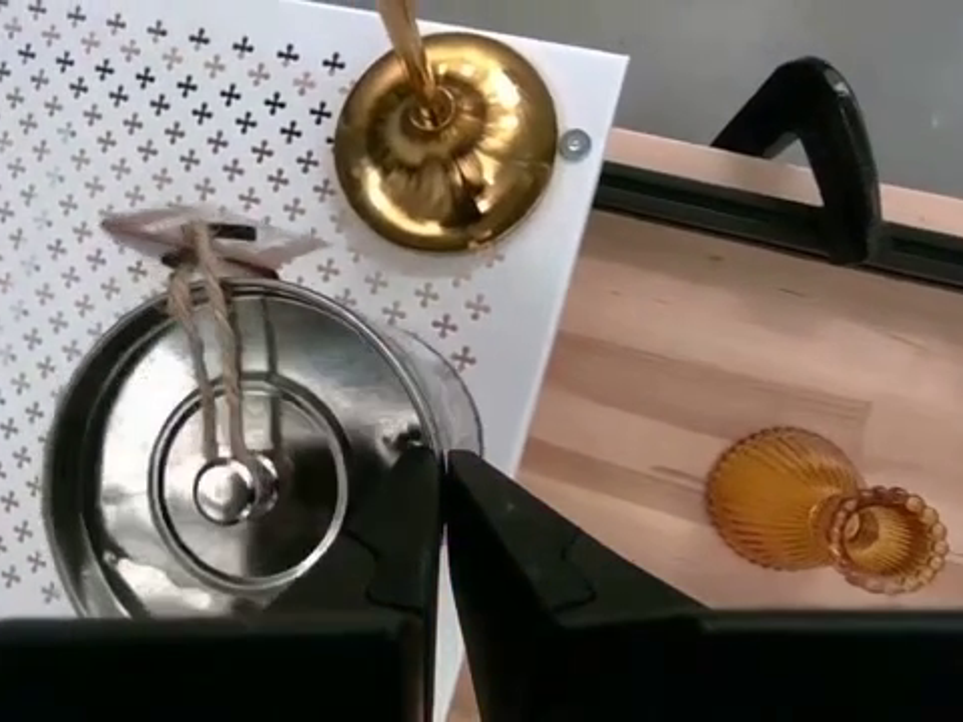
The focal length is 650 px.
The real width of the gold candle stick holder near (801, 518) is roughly 52 mm.
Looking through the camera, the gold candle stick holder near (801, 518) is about 278 mm away.
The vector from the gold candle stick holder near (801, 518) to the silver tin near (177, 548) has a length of 271 mm.
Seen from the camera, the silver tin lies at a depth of 121 mm.
